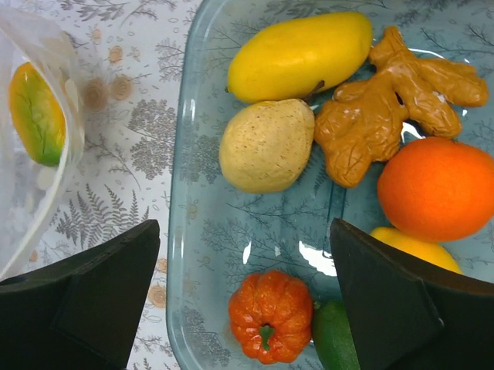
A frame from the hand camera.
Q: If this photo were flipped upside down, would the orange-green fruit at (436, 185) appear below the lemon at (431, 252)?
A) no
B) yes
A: B
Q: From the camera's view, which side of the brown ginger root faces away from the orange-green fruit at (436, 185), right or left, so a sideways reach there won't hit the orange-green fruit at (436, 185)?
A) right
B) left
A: B
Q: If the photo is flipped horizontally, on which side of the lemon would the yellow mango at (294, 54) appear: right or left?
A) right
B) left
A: A
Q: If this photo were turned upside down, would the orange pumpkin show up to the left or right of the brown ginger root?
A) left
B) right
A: B
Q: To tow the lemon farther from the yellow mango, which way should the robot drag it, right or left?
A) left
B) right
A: B
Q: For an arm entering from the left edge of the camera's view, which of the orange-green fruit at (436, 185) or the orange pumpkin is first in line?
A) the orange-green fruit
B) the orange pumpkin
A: B
